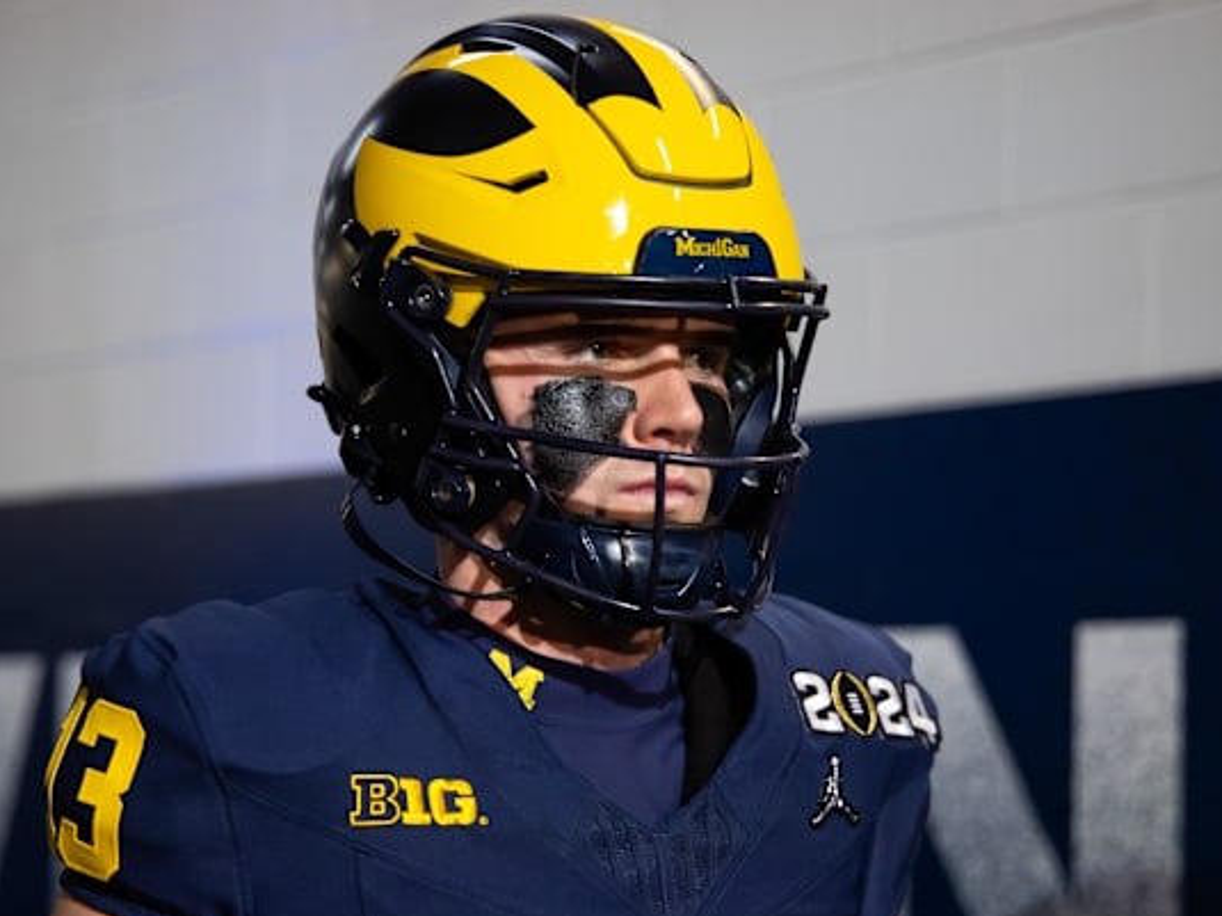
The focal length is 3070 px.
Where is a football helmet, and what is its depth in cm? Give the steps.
Location: (581, 240)
Edge pixels: (485, 26), (649, 624)
Span in pixels = sqrt((649 - 485)^2 + (624 - 26)^2) = 620 px
Real span: about 31.0 cm
Distance from the camera = focal length * real span / span in pixels = 3070 * 31.0 / 620 = 153.5 cm
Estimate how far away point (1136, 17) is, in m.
1.99
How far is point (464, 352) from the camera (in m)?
1.51
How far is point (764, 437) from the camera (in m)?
1.60
